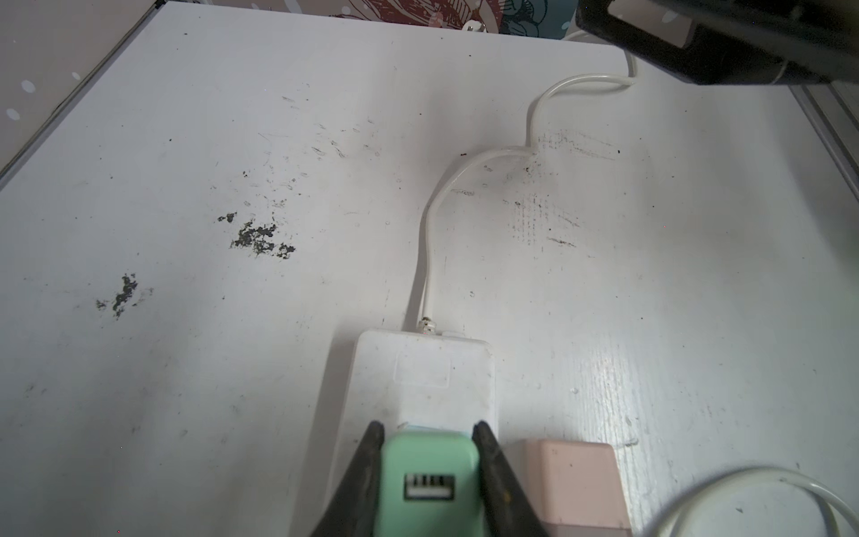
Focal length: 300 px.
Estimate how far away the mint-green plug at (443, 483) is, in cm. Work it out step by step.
True span ≈ 2.4 cm
Edges: (379, 483), (480, 483)
Span in the image = 480 − 379 = 101 px
Distance = focal length × true span / span in the image = 300 × 2.4 / 101 = 7.1 cm
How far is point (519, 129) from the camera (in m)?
0.282
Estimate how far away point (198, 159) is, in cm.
25.8
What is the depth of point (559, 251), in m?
0.229
